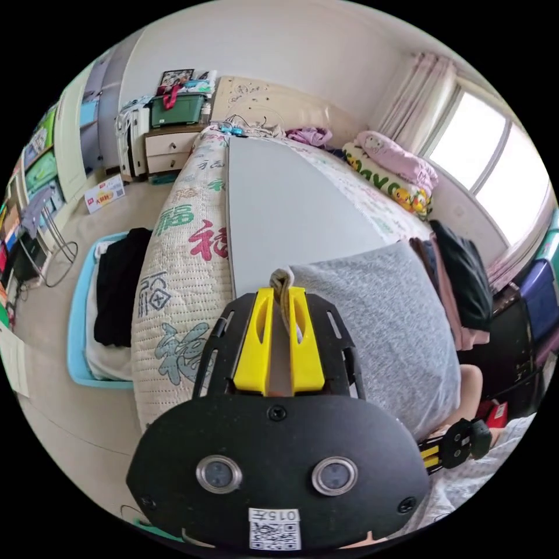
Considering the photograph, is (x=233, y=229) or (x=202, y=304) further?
(x=233, y=229)

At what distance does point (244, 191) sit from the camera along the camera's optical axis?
16.26 inches

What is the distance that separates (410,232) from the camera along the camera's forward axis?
28.75 inches

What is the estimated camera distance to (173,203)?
1.196ft

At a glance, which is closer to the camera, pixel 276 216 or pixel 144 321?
pixel 144 321

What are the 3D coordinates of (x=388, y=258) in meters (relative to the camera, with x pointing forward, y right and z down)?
(0.261, 0.195, -0.048)

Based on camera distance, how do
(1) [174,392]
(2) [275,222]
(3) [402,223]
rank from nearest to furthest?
(1) [174,392] < (2) [275,222] < (3) [402,223]

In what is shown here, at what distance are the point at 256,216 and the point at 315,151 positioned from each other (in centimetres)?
160.0

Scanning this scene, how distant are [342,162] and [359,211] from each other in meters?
1.357

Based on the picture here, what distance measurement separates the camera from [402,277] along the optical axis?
256 mm

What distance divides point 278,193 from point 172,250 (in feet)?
1.115

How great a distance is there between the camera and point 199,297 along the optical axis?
0.234m

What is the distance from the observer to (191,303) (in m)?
0.226

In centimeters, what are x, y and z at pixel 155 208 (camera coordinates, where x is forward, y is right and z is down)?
(107.6, -110.6, -66.0)

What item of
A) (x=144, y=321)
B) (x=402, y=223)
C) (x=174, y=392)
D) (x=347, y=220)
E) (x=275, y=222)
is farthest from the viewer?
(x=402, y=223)

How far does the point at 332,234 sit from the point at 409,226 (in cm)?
84.9

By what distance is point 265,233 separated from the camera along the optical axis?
1.069ft

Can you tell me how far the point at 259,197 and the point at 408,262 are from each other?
399 mm

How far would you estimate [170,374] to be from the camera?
0.161 m

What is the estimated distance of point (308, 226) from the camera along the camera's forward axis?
14.87 inches

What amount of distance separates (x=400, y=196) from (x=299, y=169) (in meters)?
1.015

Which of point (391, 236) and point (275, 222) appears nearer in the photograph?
point (275, 222)

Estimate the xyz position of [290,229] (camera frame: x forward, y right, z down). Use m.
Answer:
(0.354, 0.020, -0.123)
